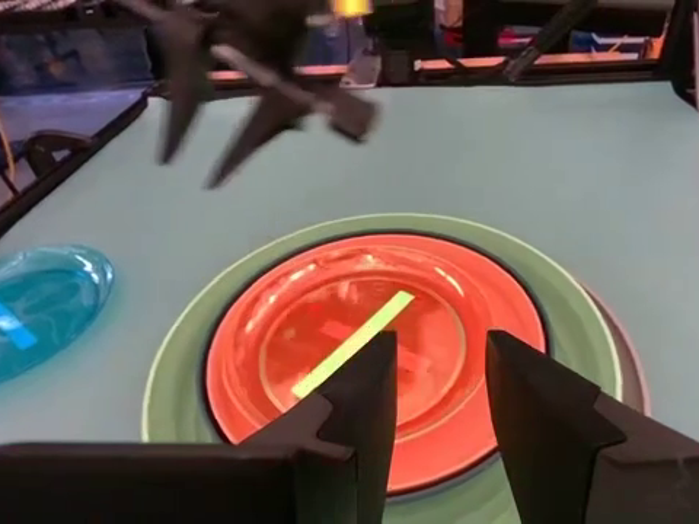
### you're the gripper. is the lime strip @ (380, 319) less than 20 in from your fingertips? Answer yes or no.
yes

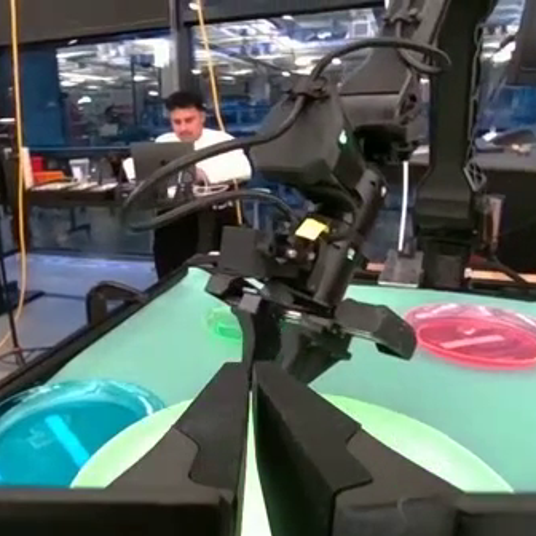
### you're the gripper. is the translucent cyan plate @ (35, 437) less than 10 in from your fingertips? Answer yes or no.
no

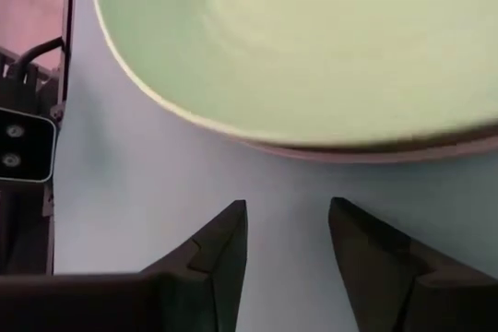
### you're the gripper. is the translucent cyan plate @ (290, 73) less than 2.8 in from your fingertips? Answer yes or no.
yes

